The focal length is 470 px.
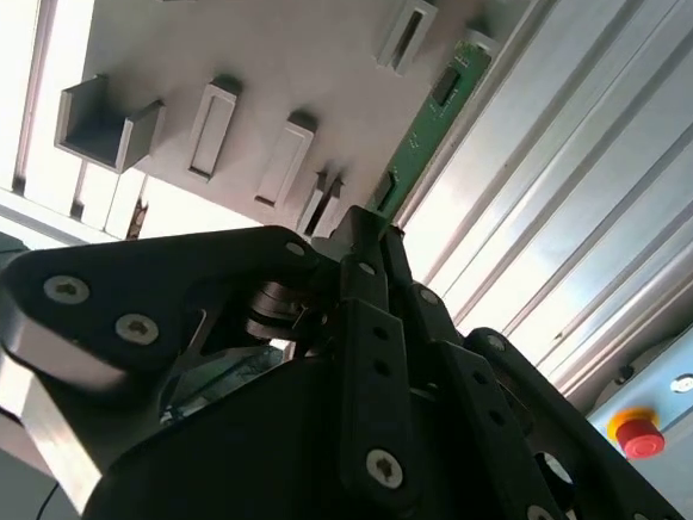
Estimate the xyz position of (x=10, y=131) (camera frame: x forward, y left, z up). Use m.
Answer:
(0.295, 0.214, 0.082)

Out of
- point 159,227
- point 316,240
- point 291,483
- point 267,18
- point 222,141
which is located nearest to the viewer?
point 291,483

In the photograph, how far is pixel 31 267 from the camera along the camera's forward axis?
0.243ft

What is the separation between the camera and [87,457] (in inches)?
2.49

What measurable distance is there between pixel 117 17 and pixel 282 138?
108mm

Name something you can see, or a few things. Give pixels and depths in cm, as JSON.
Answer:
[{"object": "red button", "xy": [638, 435], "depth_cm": 33.3}, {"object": "grey fixture plate", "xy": [282, 56], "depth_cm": 26.0}]

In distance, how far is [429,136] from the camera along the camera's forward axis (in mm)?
162

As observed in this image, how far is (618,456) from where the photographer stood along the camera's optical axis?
0.326 feet

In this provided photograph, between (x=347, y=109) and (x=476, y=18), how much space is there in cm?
8.2

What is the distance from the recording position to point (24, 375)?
0.070 metres

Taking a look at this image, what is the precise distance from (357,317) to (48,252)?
0.186ft

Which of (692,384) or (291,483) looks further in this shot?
(692,384)

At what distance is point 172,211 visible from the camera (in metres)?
0.321

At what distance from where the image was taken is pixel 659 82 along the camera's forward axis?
0.268 m

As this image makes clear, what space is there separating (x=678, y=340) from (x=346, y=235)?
0.957ft

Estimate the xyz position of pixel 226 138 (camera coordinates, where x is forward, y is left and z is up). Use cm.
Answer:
(28.4, 7.3, 7.3)

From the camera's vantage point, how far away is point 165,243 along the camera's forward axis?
0.309ft

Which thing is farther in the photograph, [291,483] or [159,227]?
[159,227]
